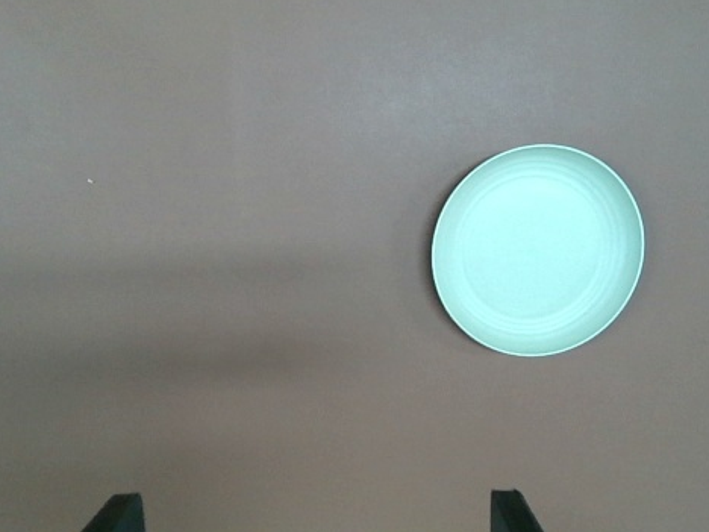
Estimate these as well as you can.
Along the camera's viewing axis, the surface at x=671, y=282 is 63.9 centimeters out.
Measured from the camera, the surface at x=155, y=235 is 63.4 centimeters away.
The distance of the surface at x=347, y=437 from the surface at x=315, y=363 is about 9.7 centimeters.
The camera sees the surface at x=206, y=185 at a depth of 62.5 centimeters.
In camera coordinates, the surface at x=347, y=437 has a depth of 67.3 centimeters.
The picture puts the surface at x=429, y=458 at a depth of 67.7 centimeters.
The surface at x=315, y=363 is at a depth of 65.8 centimeters.
